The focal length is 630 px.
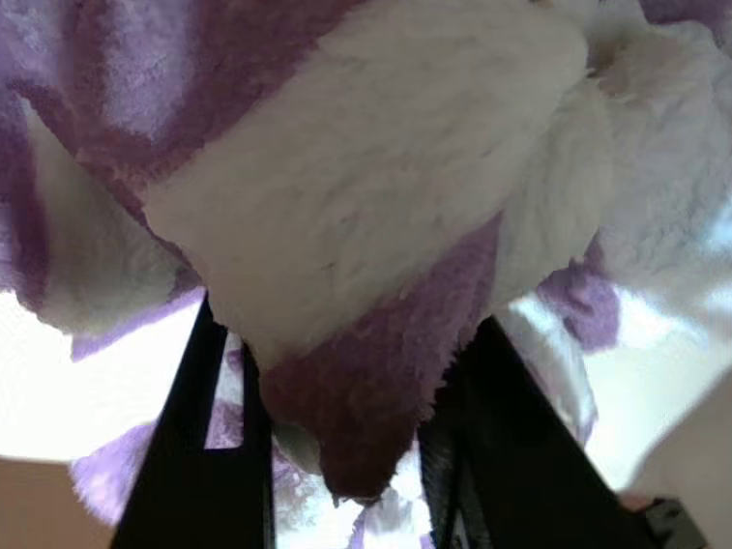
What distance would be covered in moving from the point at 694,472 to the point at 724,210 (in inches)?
4.23

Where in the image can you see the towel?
(352, 173)

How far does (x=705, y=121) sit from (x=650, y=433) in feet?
0.358

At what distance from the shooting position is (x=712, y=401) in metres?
0.183

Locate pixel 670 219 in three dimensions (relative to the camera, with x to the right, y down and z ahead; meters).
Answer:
(0.052, -0.009, 0.117)

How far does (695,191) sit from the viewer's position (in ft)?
0.374

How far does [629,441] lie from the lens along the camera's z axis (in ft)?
0.636

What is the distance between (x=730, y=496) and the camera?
18.4 cm

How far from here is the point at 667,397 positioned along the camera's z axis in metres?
0.184

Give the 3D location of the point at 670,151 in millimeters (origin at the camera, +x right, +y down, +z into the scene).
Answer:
(49, -20, 111)

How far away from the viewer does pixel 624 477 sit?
0.203 meters

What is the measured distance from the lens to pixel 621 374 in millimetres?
178

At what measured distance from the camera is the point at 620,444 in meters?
0.194
